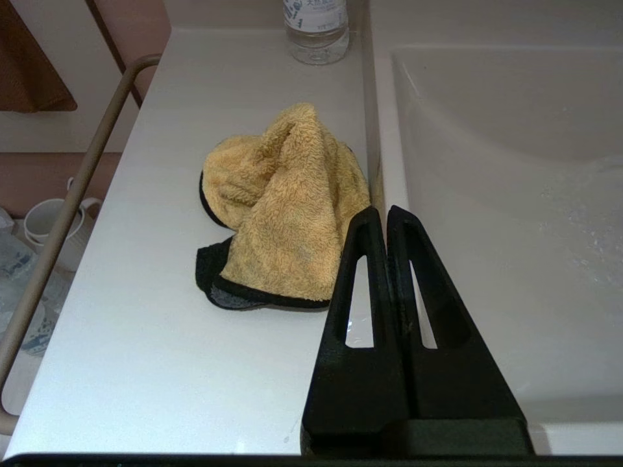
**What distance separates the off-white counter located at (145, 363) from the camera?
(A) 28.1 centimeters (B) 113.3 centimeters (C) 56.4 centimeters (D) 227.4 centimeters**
(A) 28.1 centimeters

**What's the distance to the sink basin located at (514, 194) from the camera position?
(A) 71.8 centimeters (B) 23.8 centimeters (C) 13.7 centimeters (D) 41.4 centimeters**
(D) 41.4 centimeters

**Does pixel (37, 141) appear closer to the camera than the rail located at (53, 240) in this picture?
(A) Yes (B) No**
(B) No

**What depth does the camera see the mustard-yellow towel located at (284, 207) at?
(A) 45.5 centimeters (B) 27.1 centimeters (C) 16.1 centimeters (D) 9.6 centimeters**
(B) 27.1 centimeters

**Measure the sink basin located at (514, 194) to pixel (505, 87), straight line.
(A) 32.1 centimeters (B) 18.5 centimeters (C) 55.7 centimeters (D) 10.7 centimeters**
(D) 10.7 centimeters

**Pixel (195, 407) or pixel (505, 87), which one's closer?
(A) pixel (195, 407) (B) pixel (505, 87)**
(A) pixel (195, 407)

